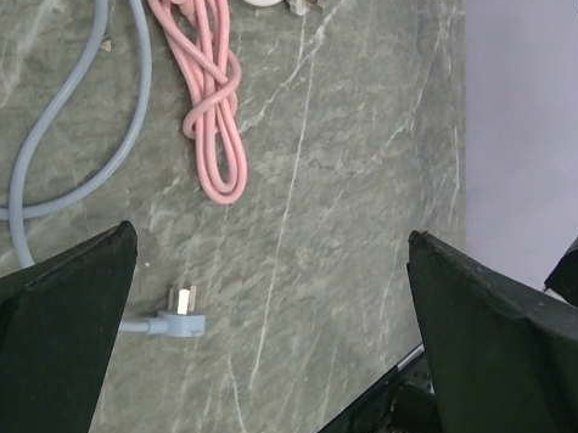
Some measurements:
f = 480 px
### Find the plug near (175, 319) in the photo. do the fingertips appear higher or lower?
Higher

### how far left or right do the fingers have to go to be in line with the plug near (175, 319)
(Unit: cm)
Left 7.6 cm

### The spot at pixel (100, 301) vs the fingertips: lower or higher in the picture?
Lower

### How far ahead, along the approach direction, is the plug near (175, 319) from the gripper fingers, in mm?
Approximately 59 mm

